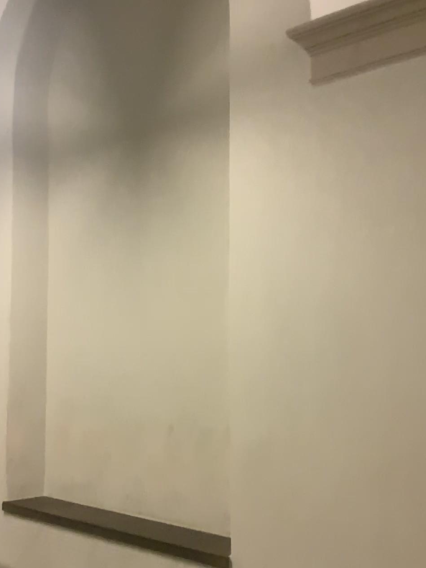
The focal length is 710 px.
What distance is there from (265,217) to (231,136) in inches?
17.5

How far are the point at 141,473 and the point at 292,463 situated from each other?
1283mm

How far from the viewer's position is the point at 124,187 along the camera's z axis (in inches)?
171

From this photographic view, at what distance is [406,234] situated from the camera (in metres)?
2.81

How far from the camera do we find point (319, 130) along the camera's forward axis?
122 inches

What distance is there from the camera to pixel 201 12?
4.00 meters

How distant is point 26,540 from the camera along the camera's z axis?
169 inches

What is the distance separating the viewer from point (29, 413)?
457 cm

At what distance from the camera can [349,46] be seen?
9.88 feet

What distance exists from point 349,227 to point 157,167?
1.55 meters

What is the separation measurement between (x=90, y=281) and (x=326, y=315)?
1936 millimetres

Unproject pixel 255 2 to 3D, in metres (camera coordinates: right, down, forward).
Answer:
(0.20, -1.32, 3.38)

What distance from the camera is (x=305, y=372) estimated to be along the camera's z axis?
3.07m

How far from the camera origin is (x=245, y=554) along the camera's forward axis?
3.20 metres

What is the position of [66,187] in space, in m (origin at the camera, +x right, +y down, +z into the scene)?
(-0.96, -0.63, 4.69)

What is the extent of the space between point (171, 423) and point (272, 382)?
38.0 inches

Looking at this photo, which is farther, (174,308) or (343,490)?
(174,308)

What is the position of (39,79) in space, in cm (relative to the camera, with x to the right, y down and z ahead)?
(-116, -137, 478)

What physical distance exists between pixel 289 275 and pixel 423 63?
1.02 m
